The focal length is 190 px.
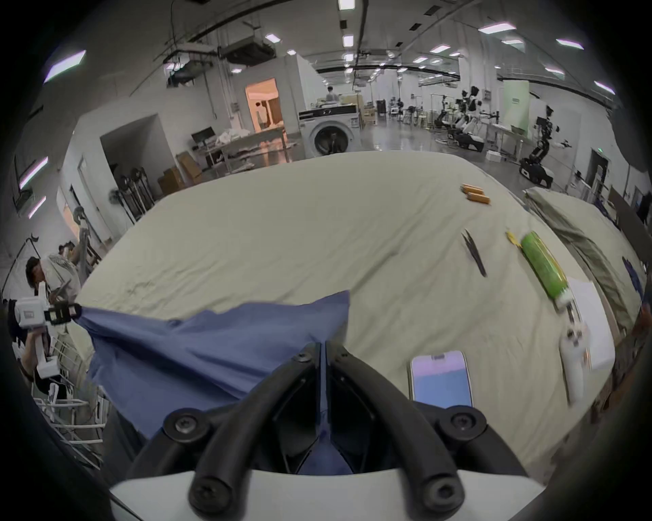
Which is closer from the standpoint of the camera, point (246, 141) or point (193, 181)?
point (246, 141)

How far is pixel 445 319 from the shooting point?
0.223 meters

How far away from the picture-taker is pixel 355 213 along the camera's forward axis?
1.450 feet

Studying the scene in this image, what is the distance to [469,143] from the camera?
9.658ft

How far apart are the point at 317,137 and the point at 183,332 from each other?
2.068 m

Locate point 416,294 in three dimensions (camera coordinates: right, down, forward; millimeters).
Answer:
(132, 50, 261)

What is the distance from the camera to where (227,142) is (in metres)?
1.717

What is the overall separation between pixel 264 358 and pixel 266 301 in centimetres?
14.6

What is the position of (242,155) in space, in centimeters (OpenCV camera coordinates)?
(-262.0, -327.7, 509.0)

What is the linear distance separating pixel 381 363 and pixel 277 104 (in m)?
7.635

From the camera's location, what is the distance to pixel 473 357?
0.175 metres

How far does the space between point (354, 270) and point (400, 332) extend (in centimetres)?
12.9

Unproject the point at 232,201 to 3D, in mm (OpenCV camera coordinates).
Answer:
(-353, -221, 647)

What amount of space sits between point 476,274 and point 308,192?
1.632 ft

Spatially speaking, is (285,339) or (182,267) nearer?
(285,339)

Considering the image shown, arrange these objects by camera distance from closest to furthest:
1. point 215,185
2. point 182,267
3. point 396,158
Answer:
point 182,267 < point 396,158 < point 215,185

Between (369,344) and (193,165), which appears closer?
(369,344)

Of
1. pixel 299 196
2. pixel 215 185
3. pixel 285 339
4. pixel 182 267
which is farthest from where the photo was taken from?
pixel 215 185

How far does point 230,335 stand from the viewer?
18.2 centimetres

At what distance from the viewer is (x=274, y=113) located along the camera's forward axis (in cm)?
535.2

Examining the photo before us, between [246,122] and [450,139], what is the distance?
21.471 feet

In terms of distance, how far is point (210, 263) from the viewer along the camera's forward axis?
1.301ft

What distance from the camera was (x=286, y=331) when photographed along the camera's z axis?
0.181 metres
